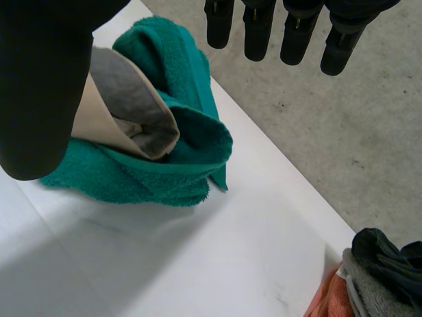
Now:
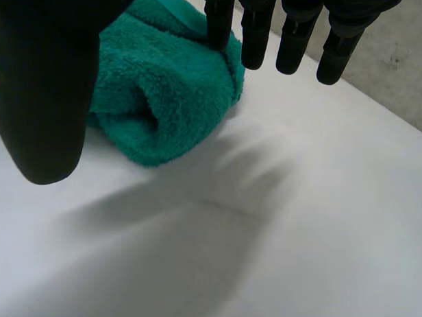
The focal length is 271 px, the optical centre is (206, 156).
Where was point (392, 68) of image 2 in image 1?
[279, 110]
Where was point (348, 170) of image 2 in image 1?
[220, 196]
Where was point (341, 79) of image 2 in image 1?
[242, 111]
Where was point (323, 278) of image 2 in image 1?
[174, 281]
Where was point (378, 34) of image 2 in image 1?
[272, 82]
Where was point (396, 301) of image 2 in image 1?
[225, 297]
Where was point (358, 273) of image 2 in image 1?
[203, 278]
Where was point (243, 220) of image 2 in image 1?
[120, 236]
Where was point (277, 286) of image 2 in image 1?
[136, 288]
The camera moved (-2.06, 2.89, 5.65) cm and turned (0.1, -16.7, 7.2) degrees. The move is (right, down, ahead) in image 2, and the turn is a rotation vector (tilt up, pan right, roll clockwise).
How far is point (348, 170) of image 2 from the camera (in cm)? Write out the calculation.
In image 1: (220, 196)
Lens distortion: small
With the camera's turn undone = (220, 196) rotated by (-0.1, 16.7, -7.2) degrees = (308, 192)
Parallax in x = 308 - 348 = -40 px
Pixels from centre = 308 - 206 = 102 px
Depth = (focal length × move right - pixels from centre × move ahead) / parallax = (271 × (-2.06) - 102 × 5.65) / (-40) = (-558.26 - 576.3) / (-40) = -1134.56 / (-40) = 28.4 cm
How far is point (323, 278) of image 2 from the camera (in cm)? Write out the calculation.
In image 1: (174, 281)
Lens distortion: small
With the camera's turn undone = (174, 281) rotated by (-0.1, 16.7, -7.2) degrees = (270, 282)
Parallax in x = 270 - 323 = -53 px
Pixels from centre = 270 - 206 = 64 px
Depth = (focal length × move right - pixels from centre × move ahead) / parallax = (271 × (-2.06) - 64 × 5.65) / (-53) = (-558.26 - 361.6) / (-53) = -919.86 / (-53) = 17.4 cm
